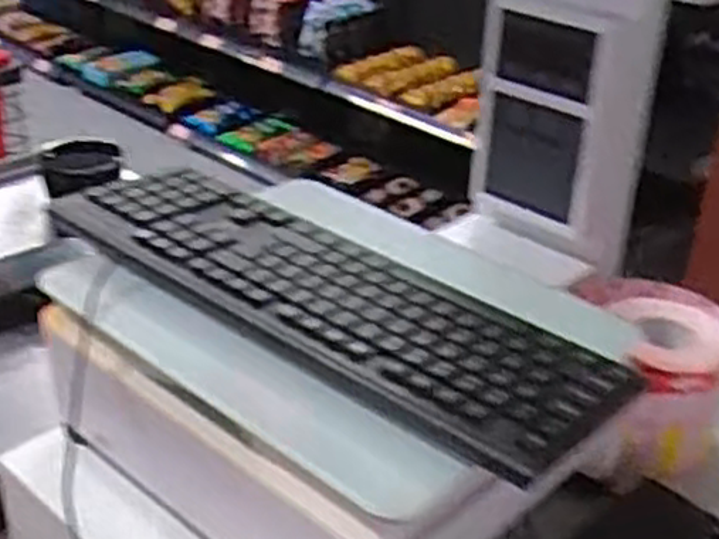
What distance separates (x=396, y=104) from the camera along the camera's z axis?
2.423 m

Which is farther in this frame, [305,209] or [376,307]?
[305,209]

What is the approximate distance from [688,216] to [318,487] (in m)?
1.903

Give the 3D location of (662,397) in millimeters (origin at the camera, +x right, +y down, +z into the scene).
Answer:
(206, 87, 667)

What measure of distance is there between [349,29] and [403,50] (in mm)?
219

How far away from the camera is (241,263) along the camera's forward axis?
25.70 inches

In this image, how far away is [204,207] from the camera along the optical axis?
2.398 feet

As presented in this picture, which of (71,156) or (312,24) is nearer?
(71,156)

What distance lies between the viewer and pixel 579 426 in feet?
1.698

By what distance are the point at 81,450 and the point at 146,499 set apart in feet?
0.232

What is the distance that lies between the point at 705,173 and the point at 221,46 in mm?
1384

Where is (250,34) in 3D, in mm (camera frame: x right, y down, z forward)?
(-296, -636, 2710)

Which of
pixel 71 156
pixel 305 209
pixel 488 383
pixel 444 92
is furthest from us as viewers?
pixel 444 92

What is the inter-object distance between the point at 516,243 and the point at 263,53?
2.032 metres

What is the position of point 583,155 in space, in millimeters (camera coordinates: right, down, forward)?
(168, -86, 740)

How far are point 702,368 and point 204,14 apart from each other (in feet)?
7.823

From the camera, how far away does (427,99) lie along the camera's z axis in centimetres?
240.9

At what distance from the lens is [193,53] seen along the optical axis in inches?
113.47

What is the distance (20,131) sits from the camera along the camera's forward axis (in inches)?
74.01

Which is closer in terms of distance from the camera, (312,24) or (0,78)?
(0,78)

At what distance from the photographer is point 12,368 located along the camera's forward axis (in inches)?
38.14

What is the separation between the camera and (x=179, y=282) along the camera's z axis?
2.172 feet

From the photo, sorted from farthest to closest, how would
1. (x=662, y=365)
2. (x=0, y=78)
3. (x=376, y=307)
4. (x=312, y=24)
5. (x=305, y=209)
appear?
1. (x=312, y=24)
2. (x=0, y=78)
3. (x=305, y=209)
4. (x=662, y=365)
5. (x=376, y=307)
